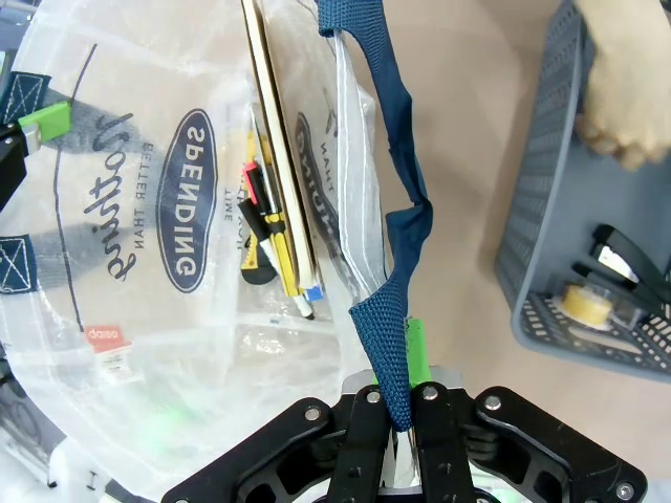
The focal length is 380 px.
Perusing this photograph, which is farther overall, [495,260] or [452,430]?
[495,260]

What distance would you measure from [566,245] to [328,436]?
1.027 feet

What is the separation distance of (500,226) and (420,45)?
0.191 meters

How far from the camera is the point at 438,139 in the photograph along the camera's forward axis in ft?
1.094

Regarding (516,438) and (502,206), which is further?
(502,206)

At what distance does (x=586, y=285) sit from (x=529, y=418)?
28.1 centimetres

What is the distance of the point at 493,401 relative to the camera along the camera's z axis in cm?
9.5

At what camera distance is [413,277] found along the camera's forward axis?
35.6 cm

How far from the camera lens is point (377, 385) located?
0.111 metres

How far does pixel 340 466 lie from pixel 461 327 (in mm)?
301

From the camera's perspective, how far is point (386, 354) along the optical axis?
0.104 metres

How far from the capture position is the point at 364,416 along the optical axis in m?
0.097

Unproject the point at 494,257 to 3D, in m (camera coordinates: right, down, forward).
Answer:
(0.154, -0.006, 0.336)

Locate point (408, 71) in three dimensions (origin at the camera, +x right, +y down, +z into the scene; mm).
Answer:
(75, -183, 330)

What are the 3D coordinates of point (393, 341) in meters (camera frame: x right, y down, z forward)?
(0.018, 0.022, 0.105)

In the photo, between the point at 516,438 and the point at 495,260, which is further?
the point at 495,260

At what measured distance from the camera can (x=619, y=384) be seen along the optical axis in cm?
32.0

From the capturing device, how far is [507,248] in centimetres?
28.8

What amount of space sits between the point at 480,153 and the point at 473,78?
0.246 feet

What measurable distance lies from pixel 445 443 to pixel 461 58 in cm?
35.1

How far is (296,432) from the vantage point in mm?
93
